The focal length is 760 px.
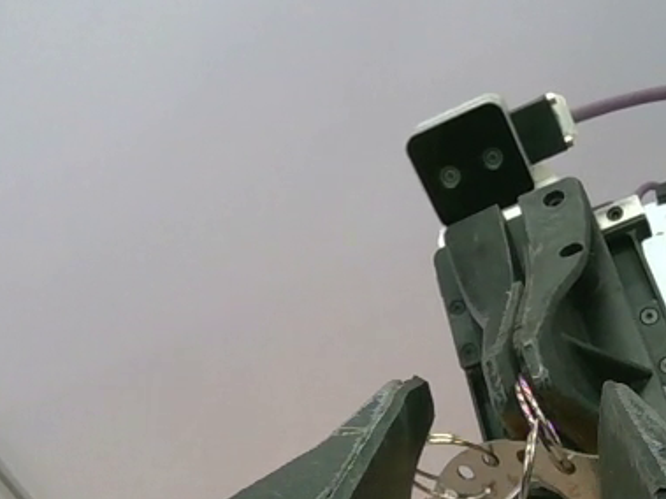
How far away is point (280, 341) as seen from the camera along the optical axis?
86.9cm

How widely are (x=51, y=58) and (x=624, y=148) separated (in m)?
0.564

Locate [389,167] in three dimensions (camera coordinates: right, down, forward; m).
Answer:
(0.060, -0.083, 0.788)

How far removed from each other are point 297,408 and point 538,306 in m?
0.728

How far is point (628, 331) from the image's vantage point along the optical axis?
0.731 ft

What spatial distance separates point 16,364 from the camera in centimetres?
93.8

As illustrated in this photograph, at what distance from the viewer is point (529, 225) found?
0.809 ft

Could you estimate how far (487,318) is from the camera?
21.7 centimetres

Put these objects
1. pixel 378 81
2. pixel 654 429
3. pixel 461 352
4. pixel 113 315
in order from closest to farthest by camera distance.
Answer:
1. pixel 654 429
2. pixel 461 352
3. pixel 378 81
4. pixel 113 315

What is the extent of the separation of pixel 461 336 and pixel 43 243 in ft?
2.331

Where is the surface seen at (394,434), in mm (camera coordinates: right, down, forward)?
(9, 28, 115)

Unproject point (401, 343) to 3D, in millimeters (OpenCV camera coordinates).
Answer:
(77, 104, 843)

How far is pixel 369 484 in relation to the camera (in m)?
0.094

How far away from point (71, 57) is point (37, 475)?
0.490m

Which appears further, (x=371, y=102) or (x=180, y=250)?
(x=180, y=250)

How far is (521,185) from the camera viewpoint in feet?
0.954

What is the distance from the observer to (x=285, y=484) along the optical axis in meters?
0.096

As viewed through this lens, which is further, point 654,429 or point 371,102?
point 371,102

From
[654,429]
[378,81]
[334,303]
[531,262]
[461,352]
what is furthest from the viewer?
[334,303]

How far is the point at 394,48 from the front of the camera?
0.753 metres

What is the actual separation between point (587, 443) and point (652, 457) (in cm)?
7.8

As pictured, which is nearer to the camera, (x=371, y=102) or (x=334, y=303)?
(x=371, y=102)

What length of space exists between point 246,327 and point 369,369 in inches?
5.56
